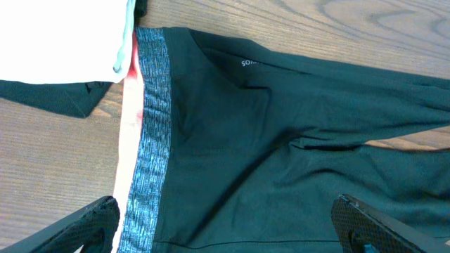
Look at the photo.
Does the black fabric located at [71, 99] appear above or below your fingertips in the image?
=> Above
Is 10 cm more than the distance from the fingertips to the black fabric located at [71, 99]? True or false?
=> False
